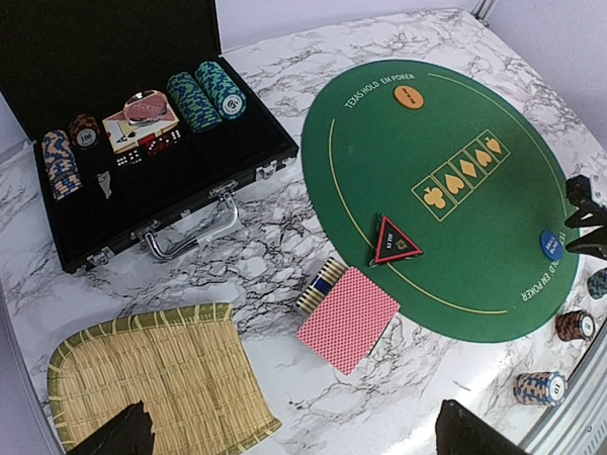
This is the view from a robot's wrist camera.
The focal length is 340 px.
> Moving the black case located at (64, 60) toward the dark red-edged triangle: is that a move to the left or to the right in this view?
right
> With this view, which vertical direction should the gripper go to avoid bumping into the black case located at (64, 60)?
down
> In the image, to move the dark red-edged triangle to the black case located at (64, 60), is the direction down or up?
up
